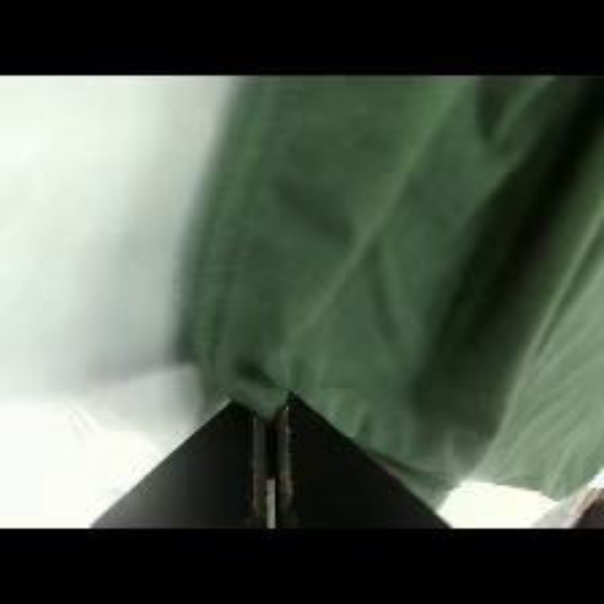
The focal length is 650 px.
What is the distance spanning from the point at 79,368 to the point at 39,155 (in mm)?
48

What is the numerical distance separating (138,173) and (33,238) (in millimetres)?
24

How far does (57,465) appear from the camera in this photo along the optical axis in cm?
15.0

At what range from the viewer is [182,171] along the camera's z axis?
134mm

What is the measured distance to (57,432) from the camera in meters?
0.146

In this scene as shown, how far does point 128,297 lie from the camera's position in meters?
0.140

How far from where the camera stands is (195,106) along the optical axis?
0.128 metres

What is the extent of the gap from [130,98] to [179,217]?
2.8 centimetres

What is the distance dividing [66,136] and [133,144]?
0.014m

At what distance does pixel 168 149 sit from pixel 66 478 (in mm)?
81

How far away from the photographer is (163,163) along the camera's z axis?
130 millimetres

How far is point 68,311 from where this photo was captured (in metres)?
0.132

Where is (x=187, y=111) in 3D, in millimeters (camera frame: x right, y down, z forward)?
(-19, -40, 128)

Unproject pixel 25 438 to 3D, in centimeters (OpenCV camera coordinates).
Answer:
(-5.6, 2.7, 14.1)

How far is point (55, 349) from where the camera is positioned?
0.134 meters

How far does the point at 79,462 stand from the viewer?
0.504 feet

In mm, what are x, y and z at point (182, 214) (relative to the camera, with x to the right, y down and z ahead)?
(-21, -21, 139)
